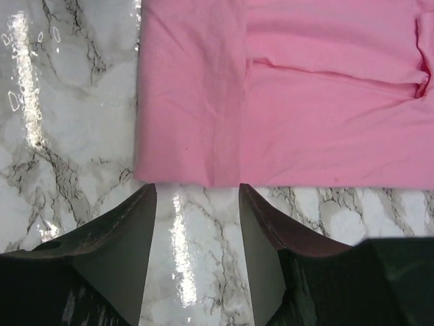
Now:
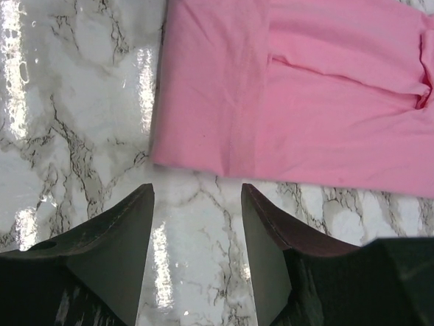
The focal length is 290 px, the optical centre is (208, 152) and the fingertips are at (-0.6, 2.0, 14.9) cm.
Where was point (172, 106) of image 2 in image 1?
[151, 122]
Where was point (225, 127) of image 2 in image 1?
[207, 137]
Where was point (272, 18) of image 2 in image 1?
[250, 20]
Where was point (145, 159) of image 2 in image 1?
[131, 175]
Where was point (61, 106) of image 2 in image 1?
[43, 131]
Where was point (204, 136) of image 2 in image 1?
[186, 148]
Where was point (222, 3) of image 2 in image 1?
[196, 11]
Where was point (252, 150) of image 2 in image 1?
[237, 158]
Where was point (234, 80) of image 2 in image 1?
[214, 89]
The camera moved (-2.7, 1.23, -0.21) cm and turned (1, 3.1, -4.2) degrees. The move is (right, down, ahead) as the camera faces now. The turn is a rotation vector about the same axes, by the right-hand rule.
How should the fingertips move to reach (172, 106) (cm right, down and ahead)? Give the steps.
In image 1: (151, 122)
Lens distortion: small
With the camera's turn undone = (151, 122) rotated by (-1, -3.1, 4.2) degrees = (137, 122)
Parallax in x = 137 - 172 = -35 px
Pixels from centre = 137 - 208 = -71 px
Depth = (focal length * move right - pixels from centre * move ahead) / parallax = (290 * (-2.7) - (-71) * (-0.21)) / (-35) = (-783 - 14.91) / (-35) = -797.91 / (-35) = 22.8 cm
Right of the camera = (x - centre x) * depth / focal length = (172 - 208) * 22.8 / 290 = -2.8 cm
Down from the camera = (y - centre y) * depth / focal length = (106 - 152) * 22.8 / 290 = -3.6 cm
From the fingertips = (right, down, depth) - fingertips = (-2.8, -3.6, 22.8) - (-0.6, 2.0, 14.9) = (-2.2, -5.6, 7.9) cm
Would the fingertips close on that exact spot? no
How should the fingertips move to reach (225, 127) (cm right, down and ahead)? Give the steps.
In image 1: (207, 137)
Lens distortion: small
With the camera's turn undone = (207, 137) rotated by (-1, -3.1, 4.2) degrees = (192, 141)
Parallax in x = 192 - 225 = -33 px
Pixels from centre = 192 - 208 = -16 px
Depth = (focal length * move right - pixels from centre * move ahead) / parallax = (290 * (-2.7) - (-16) * (-0.21)) / (-33) = (-783 - 3.36) / (-33) = -786.36 / (-33) = 23.8 cm
Right of the camera = (x - centre x) * depth / focal length = (225 - 208) * 23.8 / 290 = 1.4 cm
Down from the camera = (y - centre y) * depth / focal length = (127 - 152) * 23.8 / 290 = -2.1 cm
From the fingertips = (right, down, depth) - fingertips = (1.4, -2.1, 23.8) - (-0.6, 2.0, 14.9) = (2.0, -4.1, 8.9) cm
Would the fingertips close on that exact spot? no
